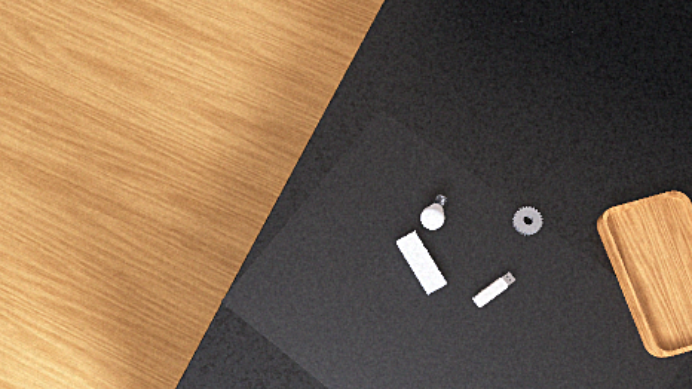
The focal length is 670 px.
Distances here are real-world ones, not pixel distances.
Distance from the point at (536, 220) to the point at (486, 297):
0.113m
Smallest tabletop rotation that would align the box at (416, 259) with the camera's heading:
33°
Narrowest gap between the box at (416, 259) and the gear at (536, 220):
0.107m
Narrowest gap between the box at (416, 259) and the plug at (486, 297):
0.034m
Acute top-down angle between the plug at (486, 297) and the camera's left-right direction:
36°
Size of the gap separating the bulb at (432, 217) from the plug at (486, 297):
0.087m
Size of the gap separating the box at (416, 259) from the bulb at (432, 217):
0.012m
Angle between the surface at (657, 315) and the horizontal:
0°
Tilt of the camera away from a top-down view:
19°
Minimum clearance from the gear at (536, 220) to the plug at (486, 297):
0.051m
